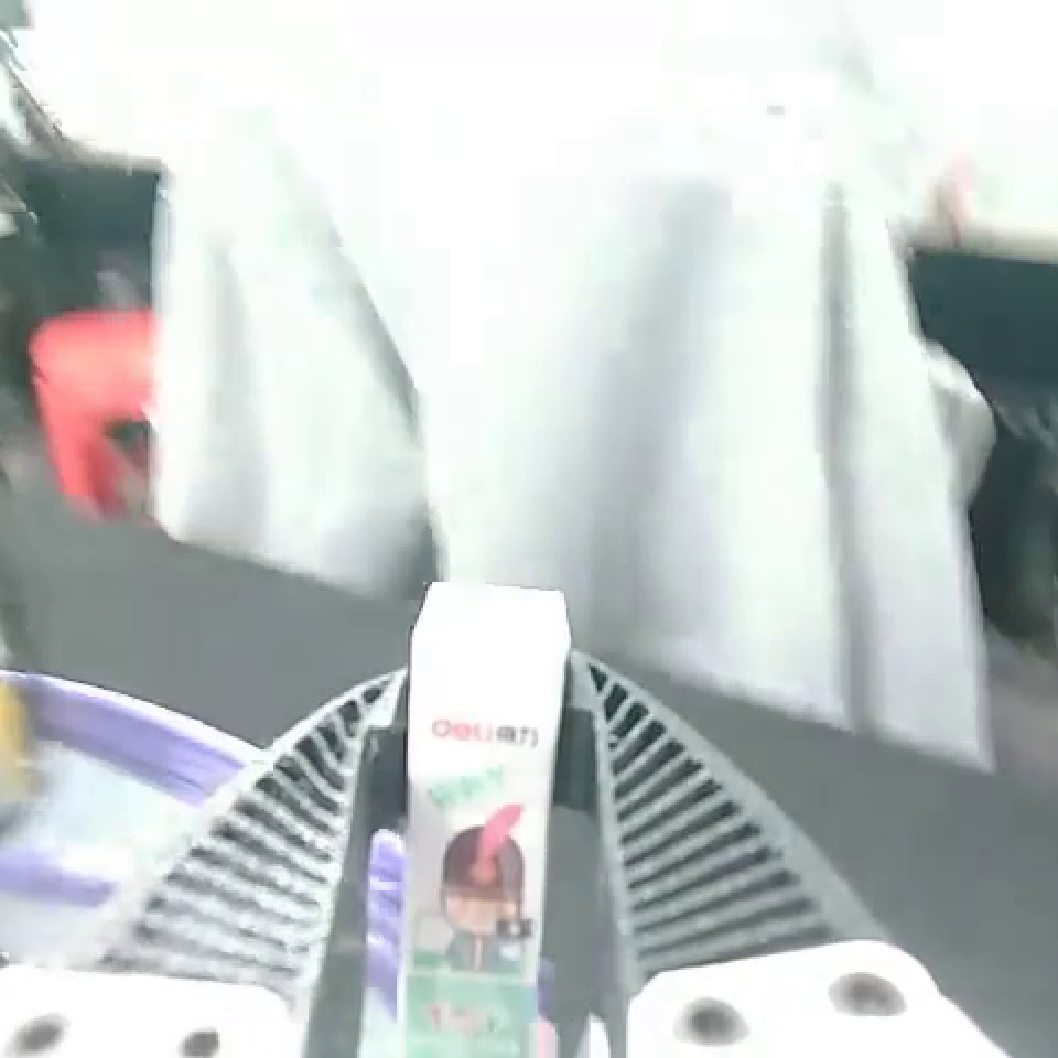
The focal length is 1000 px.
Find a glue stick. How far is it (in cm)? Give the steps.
Pixel: (486, 814)
Opposite edges: (408, 818), (546, 829)
Apparent size = √((546 − 408)² + (829 − 818)²) = 138 px
True size ≈ 1.7 cm
Distance = focal length × true size ÷ apparent size = 1000 × 1.7 ÷ 138 = 12.3 cm
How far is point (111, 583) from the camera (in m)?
0.602
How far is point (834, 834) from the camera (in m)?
0.406
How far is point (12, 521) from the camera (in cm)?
67.4
